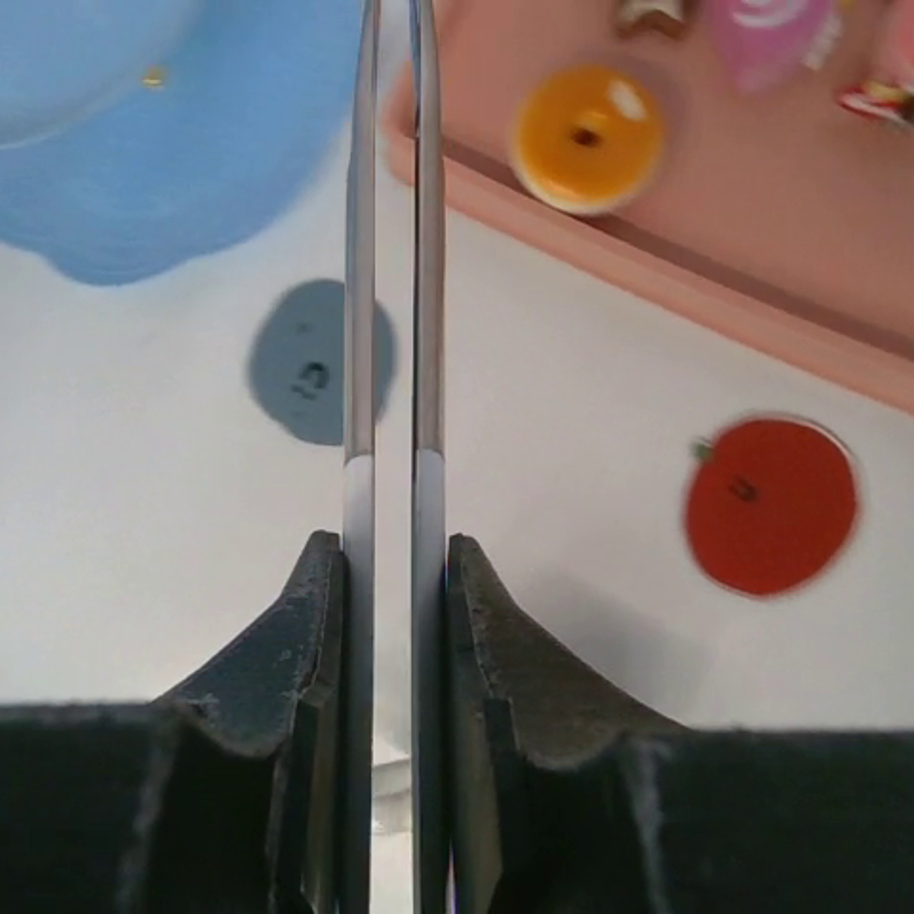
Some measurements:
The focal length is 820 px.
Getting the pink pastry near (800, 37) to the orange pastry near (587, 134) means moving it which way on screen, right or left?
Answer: Left.
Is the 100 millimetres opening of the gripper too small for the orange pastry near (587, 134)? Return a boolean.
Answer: False
